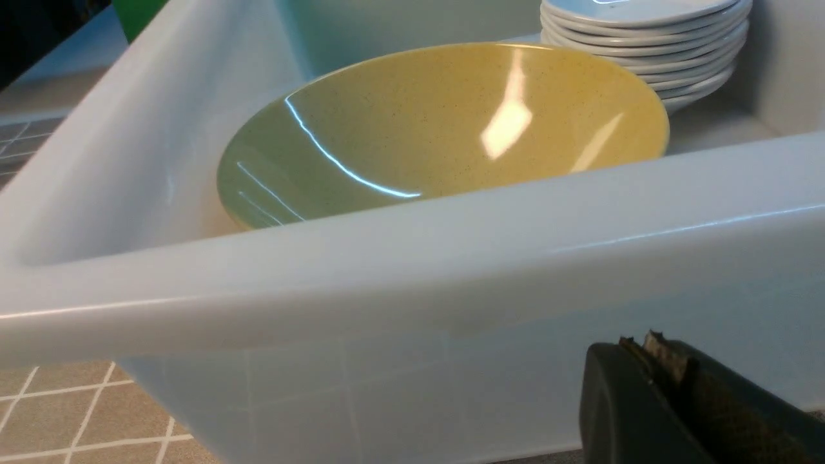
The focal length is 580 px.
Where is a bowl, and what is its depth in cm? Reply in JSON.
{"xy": [451, 120], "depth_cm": 37.8}
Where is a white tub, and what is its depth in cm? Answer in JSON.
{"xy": [370, 336], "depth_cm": 13.5}
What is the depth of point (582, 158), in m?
0.318
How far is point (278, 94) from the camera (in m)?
0.455
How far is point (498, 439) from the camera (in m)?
0.223
